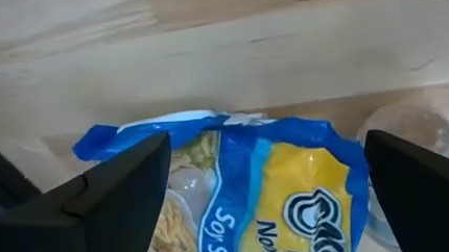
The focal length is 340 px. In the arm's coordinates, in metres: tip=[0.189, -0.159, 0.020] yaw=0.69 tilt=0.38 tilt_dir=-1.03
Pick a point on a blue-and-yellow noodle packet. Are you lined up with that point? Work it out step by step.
Blue-and-yellow noodle packet: at (256, 197)
Spot straight below the gripper: (268, 82)
Offset right in the image ≈ -0.003 m
Offset up in the image ≈ -0.024 m
Image right, in the arm's axes = (cos(yaw), sin(yaw)) = (cos(0.69), sin(0.69)) = (0.771, 0.637)
Image up, in the arm's axes = (-sin(yaw), cos(yaw)) = (-0.637, 0.771)
Move = offset right * image right + offset up * image up = -0.003 * (0.771, 0.637) + (-0.024) * (-0.637, 0.771) = (0.013, -0.020) m
New position = tip + move = (0.189, -0.159) + (0.013, -0.020) = (0.202, -0.179) m
Distance to move = sqrt(0.013^2 + (-0.020)^2) = 0.024 m
Lined up (within 0.02 m)? 0.024 >= 0.02, so no
